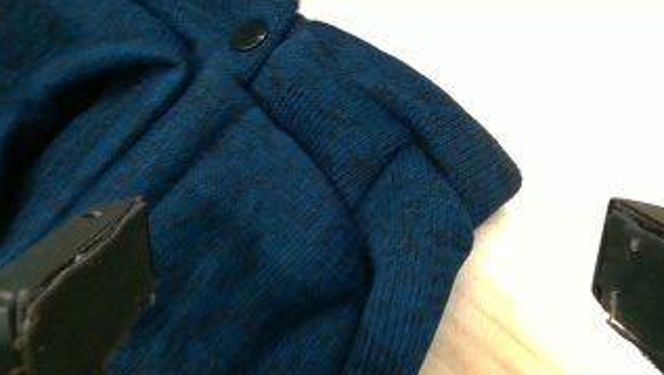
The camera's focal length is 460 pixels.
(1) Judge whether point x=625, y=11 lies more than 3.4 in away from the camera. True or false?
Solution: True
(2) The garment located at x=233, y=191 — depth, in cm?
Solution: 12.0 cm
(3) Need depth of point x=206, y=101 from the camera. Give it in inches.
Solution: 5.1 in
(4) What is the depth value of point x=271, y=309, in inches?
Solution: 4.5 in
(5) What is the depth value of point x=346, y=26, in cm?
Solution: 16.0 cm
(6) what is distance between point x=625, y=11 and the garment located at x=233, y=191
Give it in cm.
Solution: 14.0 cm
